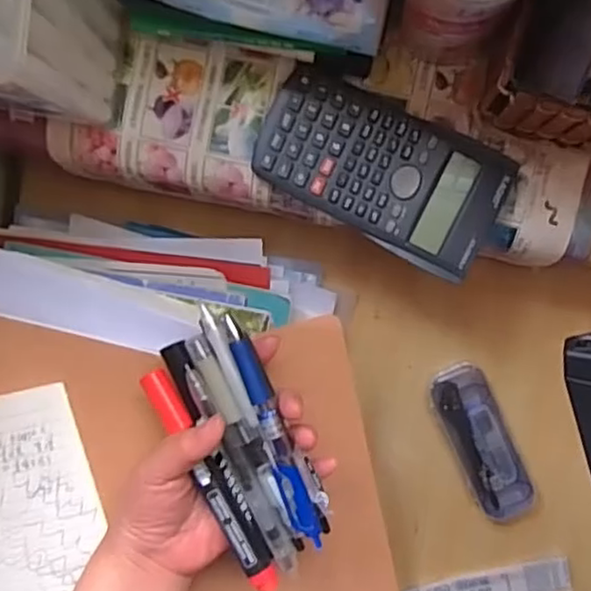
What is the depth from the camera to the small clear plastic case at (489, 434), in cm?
52.3
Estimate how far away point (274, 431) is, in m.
0.38
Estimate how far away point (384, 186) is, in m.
0.40
